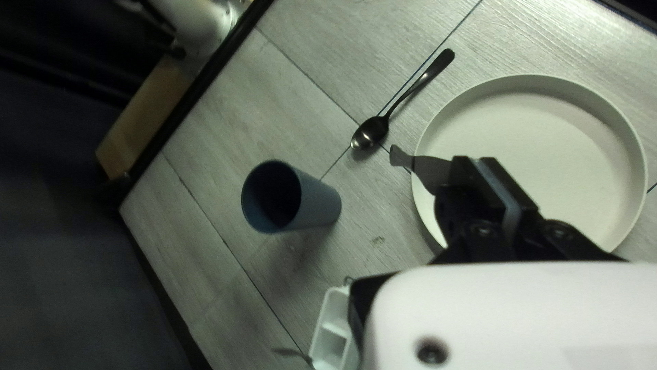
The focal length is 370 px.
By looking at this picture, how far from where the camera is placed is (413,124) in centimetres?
53.9

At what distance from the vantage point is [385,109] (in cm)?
56.0

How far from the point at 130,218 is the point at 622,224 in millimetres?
827

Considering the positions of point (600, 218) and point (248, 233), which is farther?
point (248, 233)

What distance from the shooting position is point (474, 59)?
0.513 metres

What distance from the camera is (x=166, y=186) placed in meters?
0.738

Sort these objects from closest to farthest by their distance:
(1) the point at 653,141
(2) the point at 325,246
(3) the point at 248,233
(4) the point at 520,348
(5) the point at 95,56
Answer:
(4) the point at 520,348
(1) the point at 653,141
(2) the point at 325,246
(3) the point at 248,233
(5) the point at 95,56

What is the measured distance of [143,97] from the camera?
79.7 cm

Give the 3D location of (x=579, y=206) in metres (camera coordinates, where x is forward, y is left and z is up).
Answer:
(0.439, -0.302, -0.026)

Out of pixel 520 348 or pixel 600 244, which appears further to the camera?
pixel 600 244

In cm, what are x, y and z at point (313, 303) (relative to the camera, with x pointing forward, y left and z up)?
(57.2, 1.9, -18.3)

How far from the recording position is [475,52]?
51.4cm

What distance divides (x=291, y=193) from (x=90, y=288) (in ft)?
1.378

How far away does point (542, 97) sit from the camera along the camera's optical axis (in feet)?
1.523

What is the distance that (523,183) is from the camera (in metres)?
0.467

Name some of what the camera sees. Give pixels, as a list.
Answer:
- knife (428, 170)

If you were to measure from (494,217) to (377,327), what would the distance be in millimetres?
66

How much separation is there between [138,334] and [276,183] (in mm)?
422
